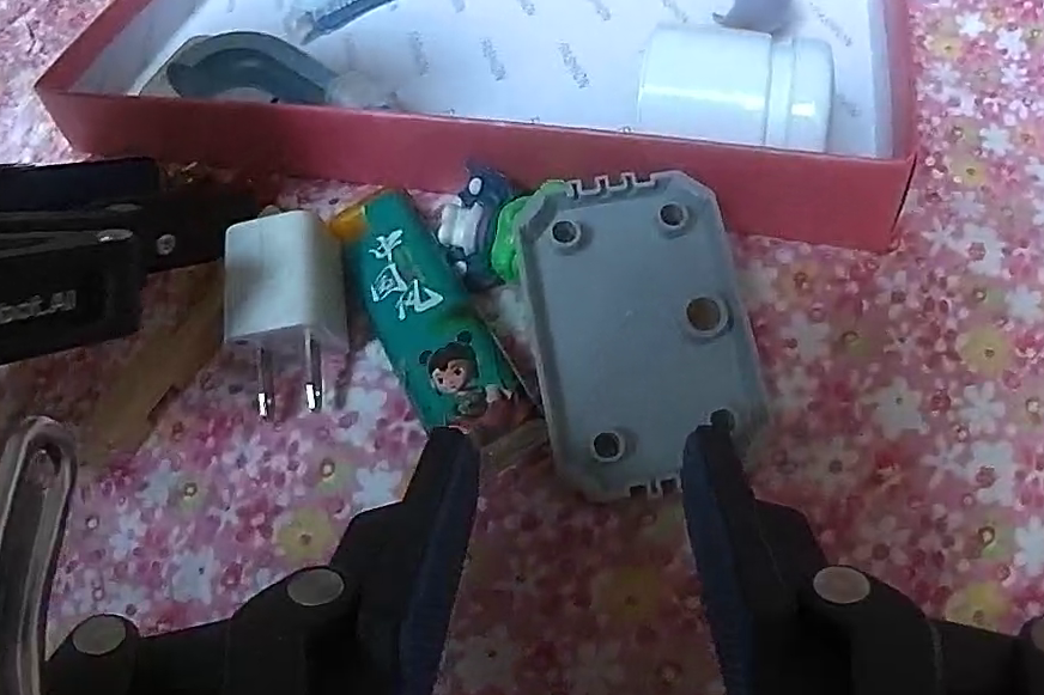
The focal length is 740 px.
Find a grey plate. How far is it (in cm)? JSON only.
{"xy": [644, 329], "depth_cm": 15.1}
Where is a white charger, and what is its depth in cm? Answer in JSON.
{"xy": [281, 293], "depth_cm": 15.2}
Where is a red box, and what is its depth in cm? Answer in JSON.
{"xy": [453, 157], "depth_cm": 17.9}
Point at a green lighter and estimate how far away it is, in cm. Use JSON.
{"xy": [429, 329], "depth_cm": 15.9}
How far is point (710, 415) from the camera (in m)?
0.143
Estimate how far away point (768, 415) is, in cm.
14.5
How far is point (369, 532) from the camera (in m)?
0.089
